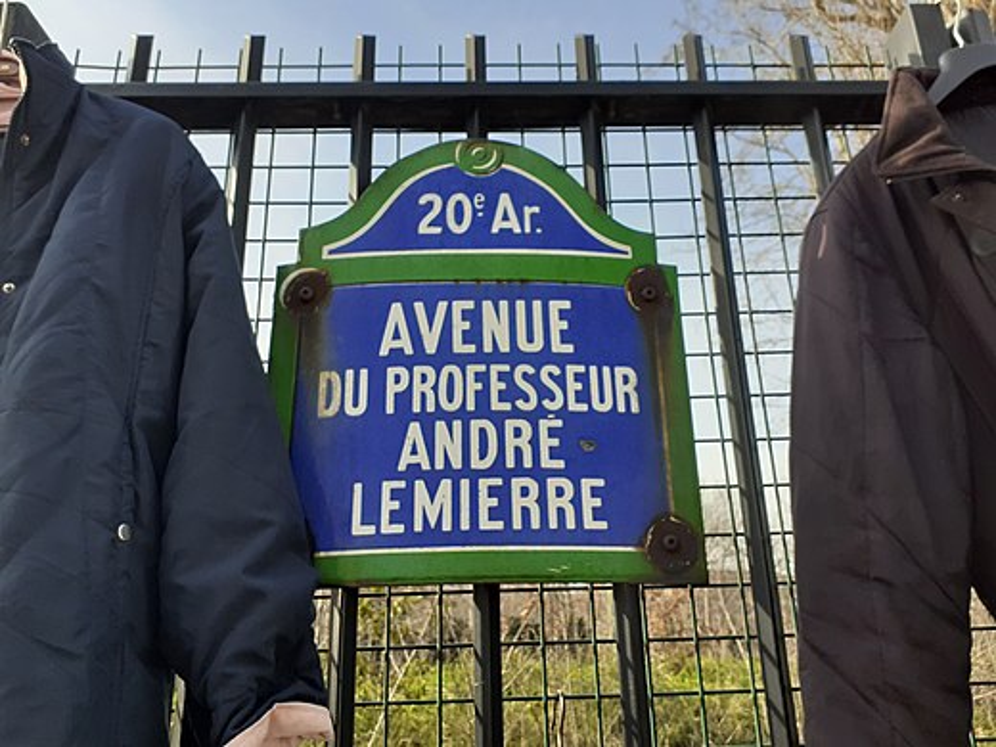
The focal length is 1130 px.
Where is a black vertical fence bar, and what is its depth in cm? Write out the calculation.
Position in the image: (244, 146)
Edge pixels: (240, 263), (253, 37)
Span in pixels = √((253 - 240)² + (263 - 37)²) = 226 px
Real span ≈ 27.9 cm
Distance = focal length · real span / span in pixels = 1130 · 27.9 / 226 = 139.5 cm
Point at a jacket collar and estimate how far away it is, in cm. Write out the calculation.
Position in the image: (918, 133)
Edge pixels: (893, 75), (937, 175)
Span in pixels = √((937 - 893)² + (175 - 75)²) = 109 px
Real span ≈ 11.0 cm
Distance = focal length · real span / span in pixels = 1130 · 11.0 / 109 = 114.0 cm
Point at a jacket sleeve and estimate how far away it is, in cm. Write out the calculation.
Position in the image: (876, 493)
Edge pixels: (849, 182), (891, 742)
Span in pixels = √((891 - 849)² + (742 - 182)²) = 562 px
Real span ≈ 51.9 cm
Distance = focal length · real span / span in pixels = 1130 · 51.9 / 562 = 104.4 cm
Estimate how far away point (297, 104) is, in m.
1.405
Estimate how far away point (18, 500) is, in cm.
98.2
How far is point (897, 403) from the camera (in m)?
1.082
